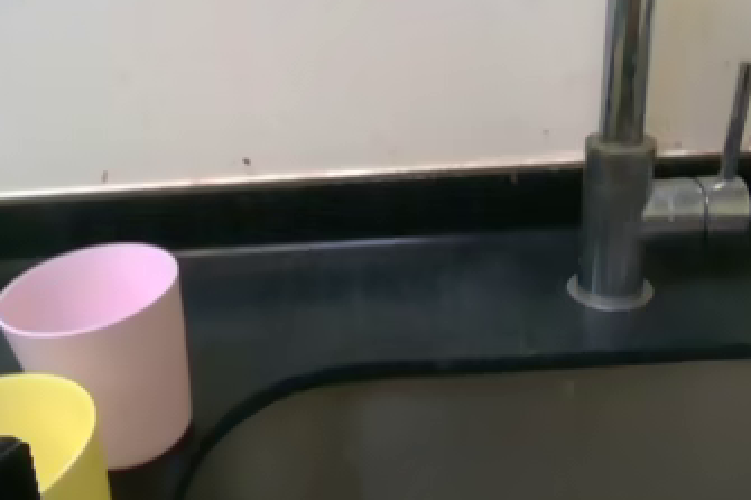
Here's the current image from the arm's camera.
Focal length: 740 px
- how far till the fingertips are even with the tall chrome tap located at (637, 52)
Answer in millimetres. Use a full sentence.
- Measured along the approach axis, the fingertips are short of the tall chrome tap located at (637, 52) by 297 millimetres.
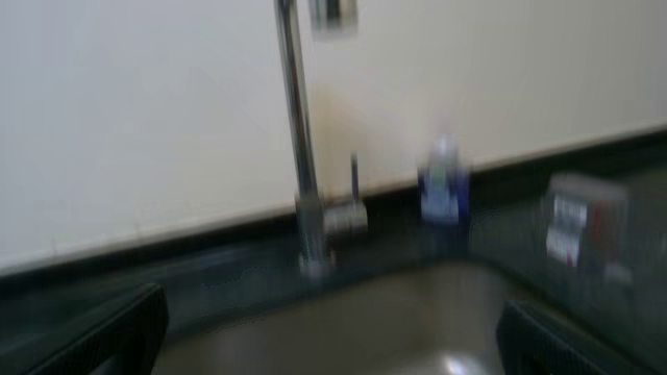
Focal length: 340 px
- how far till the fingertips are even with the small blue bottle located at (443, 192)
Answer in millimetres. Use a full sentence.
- Measured along the approach axis, the fingertips are short of the small blue bottle located at (443, 192) by 367 millimetres.
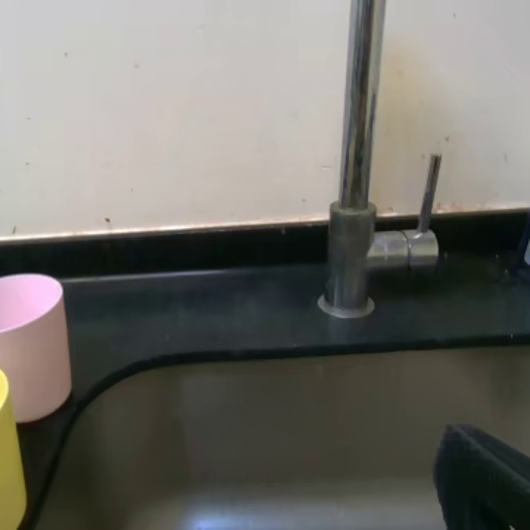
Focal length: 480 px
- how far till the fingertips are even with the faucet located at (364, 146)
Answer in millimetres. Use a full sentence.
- Measured along the approach axis, the fingertips are short of the faucet located at (364, 146) by 297 millimetres.
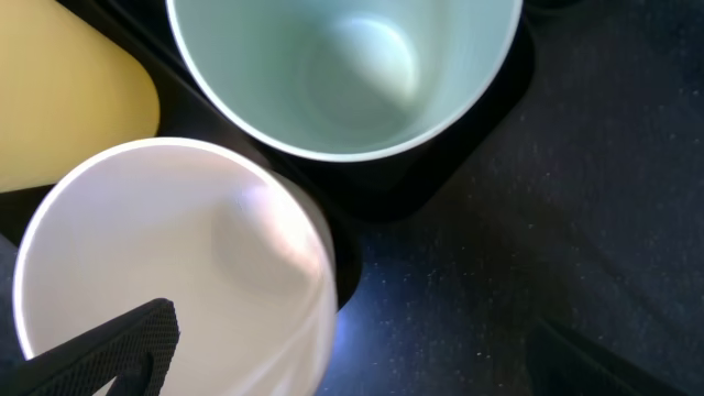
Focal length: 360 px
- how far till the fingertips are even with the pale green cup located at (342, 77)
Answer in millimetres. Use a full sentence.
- Measured along the approach axis, the fingertips are short of the pale green cup located at (342, 77) by 88 millimetres.
